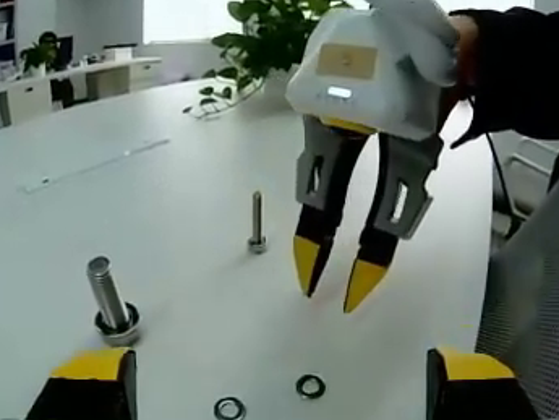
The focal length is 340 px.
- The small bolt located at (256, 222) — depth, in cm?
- 32.5 centimetres
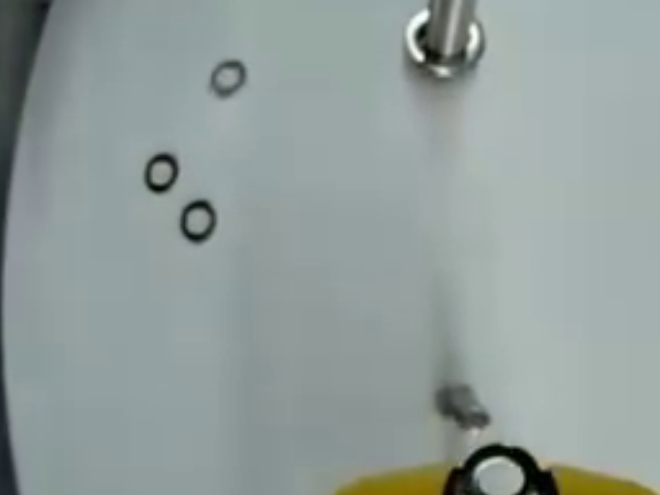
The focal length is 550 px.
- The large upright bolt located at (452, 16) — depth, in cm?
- 20.0 centimetres
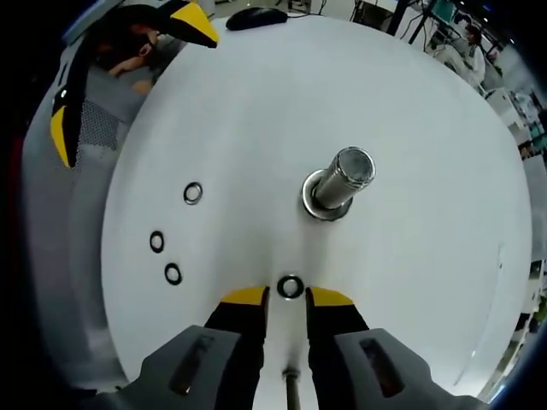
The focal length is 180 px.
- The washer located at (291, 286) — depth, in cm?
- 12.4 centimetres
